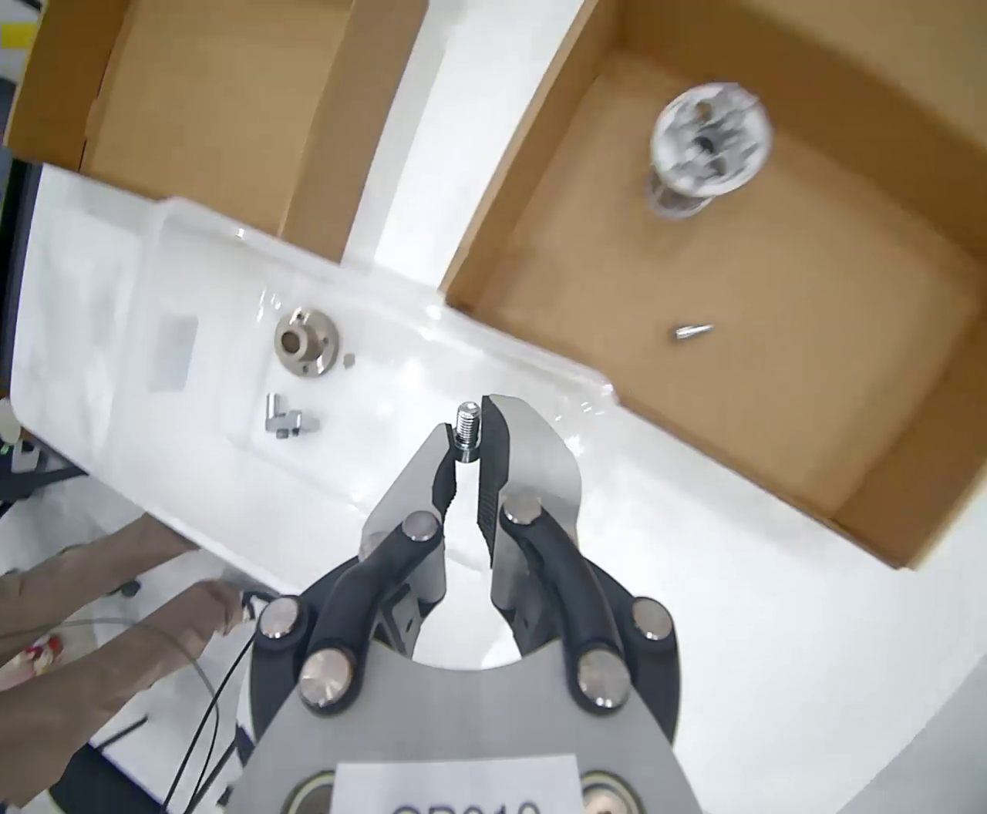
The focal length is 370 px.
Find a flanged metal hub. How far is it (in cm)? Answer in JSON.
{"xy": [304, 339], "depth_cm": 29.2}
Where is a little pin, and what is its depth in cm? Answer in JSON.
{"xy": [691, 331], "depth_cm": 24.9}
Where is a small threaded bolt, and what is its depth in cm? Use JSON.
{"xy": [466, 433], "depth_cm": 12.5}
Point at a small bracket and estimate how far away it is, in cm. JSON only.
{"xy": [283, 417], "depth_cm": 31.9}
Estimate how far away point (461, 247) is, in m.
0.211
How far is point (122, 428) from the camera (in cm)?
37.4
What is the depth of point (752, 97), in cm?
20.8
